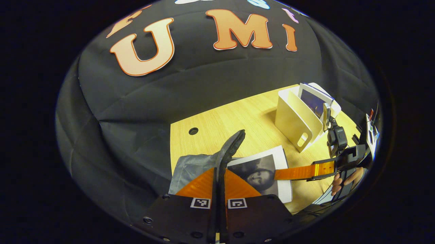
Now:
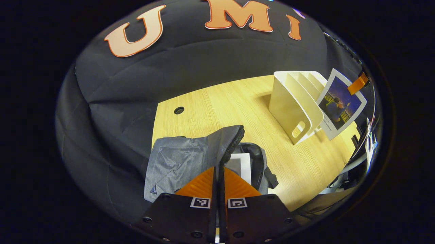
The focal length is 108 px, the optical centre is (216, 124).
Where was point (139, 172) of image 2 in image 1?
[152, 188]
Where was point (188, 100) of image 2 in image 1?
[200, 121]
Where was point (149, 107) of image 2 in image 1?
[162, 128]
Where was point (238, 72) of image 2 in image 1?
[243, 91]
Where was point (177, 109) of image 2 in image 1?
[191, 130]
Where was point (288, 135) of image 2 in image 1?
[294, 145]
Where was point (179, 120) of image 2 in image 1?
[195, 140]
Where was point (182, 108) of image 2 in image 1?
[196, 129]
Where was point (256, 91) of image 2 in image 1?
[262, 109]
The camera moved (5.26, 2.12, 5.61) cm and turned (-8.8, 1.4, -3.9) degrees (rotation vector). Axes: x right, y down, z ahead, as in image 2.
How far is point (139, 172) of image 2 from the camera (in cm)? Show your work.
In image 1: (152, 188)
Lens distortion: too large to triangulate
Depth ~ 68.8 cm
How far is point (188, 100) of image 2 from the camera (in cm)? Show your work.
In image 1: (200, 121)
Lens distortion: too large to triangulate
Depth ~ 58.5 cm
